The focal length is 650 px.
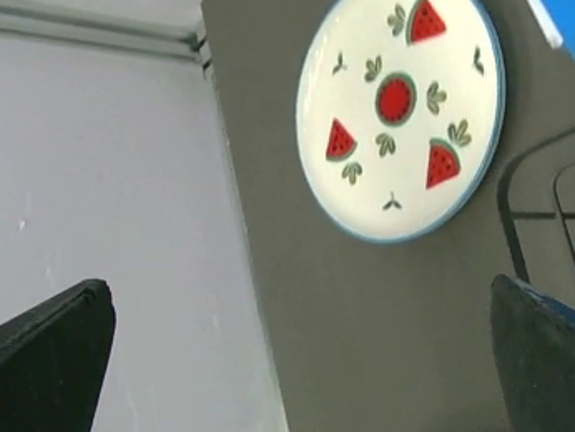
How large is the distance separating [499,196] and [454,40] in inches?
4.46

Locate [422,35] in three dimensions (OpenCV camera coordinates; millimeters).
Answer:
(99, -132, 470)

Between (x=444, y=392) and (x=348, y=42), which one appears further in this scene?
(x=348, y=42)

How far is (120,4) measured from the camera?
707mm

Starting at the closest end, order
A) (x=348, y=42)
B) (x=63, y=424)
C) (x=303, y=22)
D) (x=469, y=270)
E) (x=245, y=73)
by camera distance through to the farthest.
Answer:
(x=63, y=424)
(x=469, y=270)
(x=348, y=42)
(x=303, y=22)
(x=245, y=73)

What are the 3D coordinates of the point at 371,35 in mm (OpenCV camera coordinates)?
(67, -143, 512)

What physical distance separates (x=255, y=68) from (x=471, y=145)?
283 mm

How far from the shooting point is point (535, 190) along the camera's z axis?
409mm

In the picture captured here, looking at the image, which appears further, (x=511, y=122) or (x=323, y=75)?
(x=323, y=75)

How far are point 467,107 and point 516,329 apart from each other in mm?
332

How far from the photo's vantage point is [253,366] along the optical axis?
716mm

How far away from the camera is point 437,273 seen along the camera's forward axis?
1.548 feet

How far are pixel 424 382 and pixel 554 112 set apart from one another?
217mm

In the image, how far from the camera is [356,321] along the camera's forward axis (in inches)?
21.28

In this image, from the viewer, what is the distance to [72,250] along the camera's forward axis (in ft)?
2.099

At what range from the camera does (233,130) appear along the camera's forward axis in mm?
683

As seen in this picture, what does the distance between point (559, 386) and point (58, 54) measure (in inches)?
27.02

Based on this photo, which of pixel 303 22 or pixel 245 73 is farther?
pixel 245 73

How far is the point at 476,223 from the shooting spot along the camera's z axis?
445 millimetres

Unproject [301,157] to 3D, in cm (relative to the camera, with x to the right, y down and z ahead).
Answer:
(1.2, -5.1, 55.9)

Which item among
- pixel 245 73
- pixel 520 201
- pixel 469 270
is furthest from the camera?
pixel 245 73

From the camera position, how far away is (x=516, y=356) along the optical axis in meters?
0.130

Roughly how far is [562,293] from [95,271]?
1.438 feet
